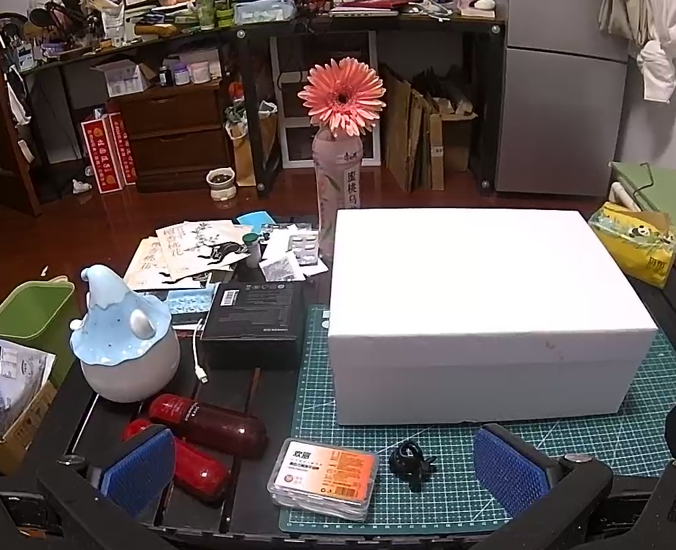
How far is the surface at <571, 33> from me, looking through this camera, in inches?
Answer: It's roughly 59.1 in from the lens.
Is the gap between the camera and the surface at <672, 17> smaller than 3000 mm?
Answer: yes
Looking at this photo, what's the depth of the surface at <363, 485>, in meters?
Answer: Close to 0.363 m.
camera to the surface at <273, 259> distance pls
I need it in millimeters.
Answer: Roughly 681 mm from the viewpoint.
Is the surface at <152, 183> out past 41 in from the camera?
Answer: yes
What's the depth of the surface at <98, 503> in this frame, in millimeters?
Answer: That's 71 mm.
